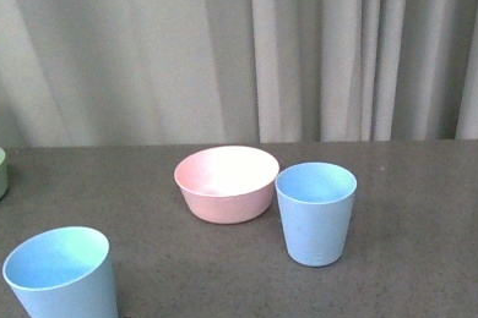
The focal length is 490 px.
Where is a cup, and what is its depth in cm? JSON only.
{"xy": [59, 272], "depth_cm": 40.4}
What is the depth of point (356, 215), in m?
0.561
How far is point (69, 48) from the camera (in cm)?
65.3
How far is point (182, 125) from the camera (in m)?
0.720
